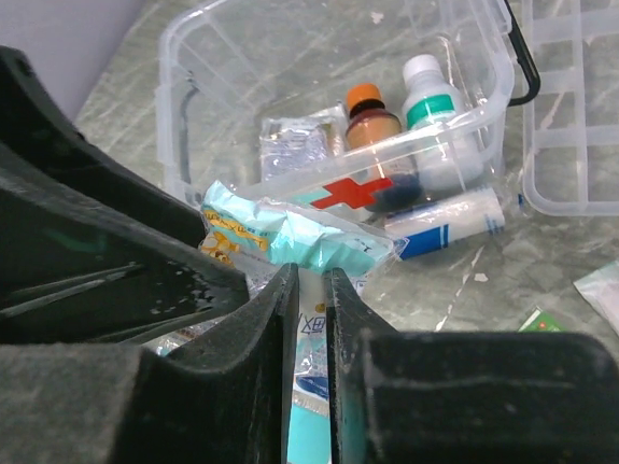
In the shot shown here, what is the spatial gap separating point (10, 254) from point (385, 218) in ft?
0.780

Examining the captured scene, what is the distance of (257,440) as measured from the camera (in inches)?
2.89

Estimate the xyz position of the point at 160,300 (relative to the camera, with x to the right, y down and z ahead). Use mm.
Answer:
(-48, 22, 139)

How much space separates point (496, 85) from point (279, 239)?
142 millimetres

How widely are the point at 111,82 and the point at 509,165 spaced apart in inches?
18.70

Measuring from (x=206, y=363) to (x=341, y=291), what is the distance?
54 millimetres

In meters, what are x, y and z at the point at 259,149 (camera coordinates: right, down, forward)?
(-0.047, -0.080, 0.408)

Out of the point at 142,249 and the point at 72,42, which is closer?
the point at 142,249

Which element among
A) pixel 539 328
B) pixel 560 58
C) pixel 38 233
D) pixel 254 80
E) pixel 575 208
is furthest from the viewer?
pixel 254 80

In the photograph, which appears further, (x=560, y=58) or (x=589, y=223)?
(x=560, y=58)

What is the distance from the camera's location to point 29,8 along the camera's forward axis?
1.561ft

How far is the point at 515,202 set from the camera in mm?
300

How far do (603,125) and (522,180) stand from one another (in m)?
0.067

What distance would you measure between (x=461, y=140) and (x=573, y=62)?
12.7 cm

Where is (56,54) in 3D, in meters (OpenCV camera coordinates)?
(-0.304, -0.214, 0.514)

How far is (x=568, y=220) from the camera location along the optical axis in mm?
284

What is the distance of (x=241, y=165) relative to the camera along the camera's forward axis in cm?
41.4

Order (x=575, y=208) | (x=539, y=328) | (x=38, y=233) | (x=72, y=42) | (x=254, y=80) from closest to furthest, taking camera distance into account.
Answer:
(x=38, y=233) < (x=539, y=328) < (x=575, y=208) < (x=254, y=80) < (x=72, y=42)

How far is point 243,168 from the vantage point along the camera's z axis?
411mm

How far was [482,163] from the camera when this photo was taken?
0.281 meters

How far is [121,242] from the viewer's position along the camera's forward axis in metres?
0.127

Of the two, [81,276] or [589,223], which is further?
[589,223]

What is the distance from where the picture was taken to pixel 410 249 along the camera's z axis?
30.2 cm
